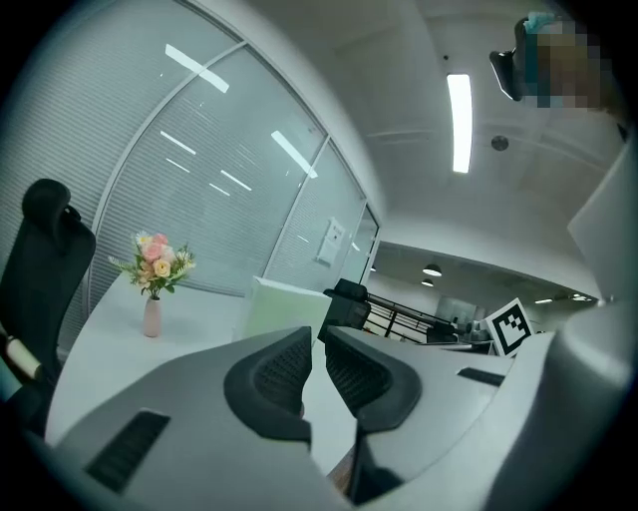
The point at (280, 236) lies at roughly one hundred twenty centimetres from the camera.
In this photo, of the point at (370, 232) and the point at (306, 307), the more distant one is the point at (370, 232).
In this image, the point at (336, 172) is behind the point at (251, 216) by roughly fifty-seven centimetres.
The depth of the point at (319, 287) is one hundred seventy-seven centimetres.
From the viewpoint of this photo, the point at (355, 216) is two hundred five centimetres away.
